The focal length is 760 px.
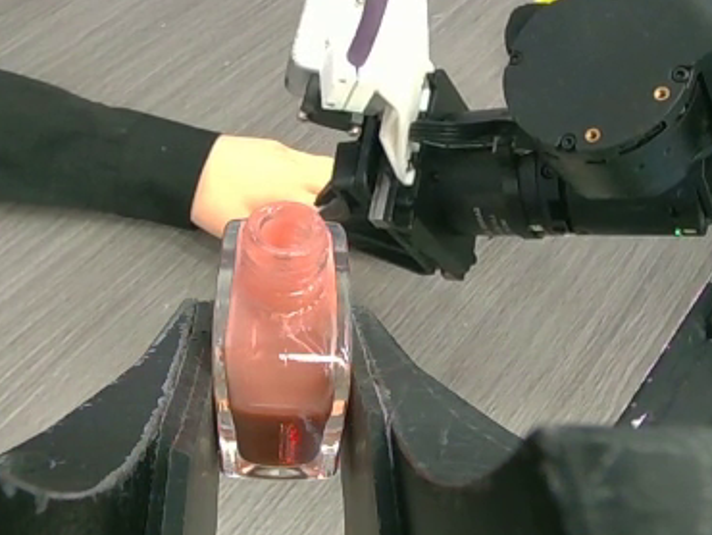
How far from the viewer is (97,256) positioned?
0.47 metres

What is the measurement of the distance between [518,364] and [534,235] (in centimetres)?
17.7

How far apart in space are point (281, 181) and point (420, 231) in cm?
16.7

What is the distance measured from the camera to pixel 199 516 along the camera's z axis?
101 millimetres

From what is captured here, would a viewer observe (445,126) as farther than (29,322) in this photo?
No

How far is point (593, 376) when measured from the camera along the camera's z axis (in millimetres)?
491

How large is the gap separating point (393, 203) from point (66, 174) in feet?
0.79

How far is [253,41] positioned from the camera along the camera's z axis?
0.58 m

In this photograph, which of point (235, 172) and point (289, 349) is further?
point (235, 172)

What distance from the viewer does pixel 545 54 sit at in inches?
9.43

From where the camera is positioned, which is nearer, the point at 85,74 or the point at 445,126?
the point at 445,126

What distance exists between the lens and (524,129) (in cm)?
23.8

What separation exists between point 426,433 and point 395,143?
216mm

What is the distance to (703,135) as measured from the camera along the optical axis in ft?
0.81

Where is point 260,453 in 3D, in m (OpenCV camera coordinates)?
(-0.015, 0.029, 0.119)

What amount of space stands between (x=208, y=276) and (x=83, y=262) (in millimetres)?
79

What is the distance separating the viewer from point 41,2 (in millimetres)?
564

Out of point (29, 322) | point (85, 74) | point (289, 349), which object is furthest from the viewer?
point (85, 74)

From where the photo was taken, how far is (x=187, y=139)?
469 mm

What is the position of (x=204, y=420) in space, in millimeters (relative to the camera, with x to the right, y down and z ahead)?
(-22, 22, 107)

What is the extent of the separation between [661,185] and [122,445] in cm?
21.6

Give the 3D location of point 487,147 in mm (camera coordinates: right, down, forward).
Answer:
(54, -50, 315)

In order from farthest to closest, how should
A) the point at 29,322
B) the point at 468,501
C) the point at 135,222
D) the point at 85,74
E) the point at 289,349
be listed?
1. the point at 85,74
2. the point at 135,222
3. the point at 29,322
4. the point at 289,349
5. the point at 468,501
